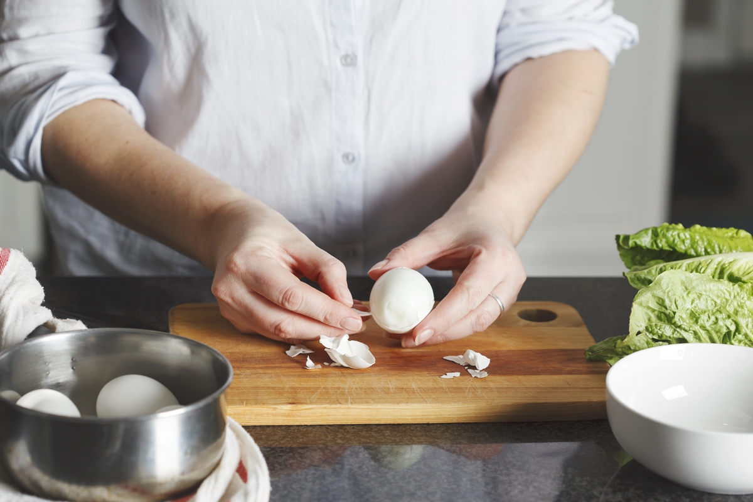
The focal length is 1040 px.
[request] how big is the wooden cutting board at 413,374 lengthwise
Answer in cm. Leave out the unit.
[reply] 33.0
